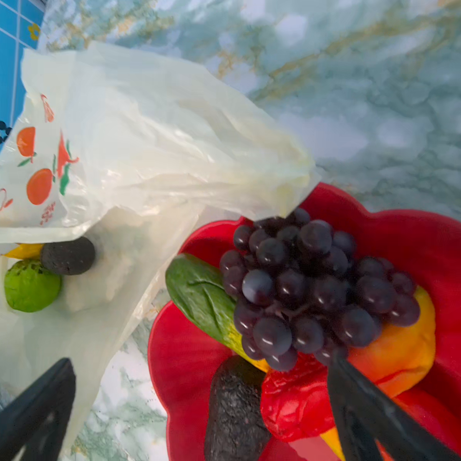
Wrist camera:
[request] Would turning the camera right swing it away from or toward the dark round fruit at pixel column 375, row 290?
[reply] toward
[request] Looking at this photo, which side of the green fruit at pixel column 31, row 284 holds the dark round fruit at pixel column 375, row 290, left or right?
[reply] right
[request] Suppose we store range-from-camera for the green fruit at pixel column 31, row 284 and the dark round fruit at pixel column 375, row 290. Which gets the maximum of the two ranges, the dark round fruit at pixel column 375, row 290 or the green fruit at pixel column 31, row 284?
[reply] the green fruit
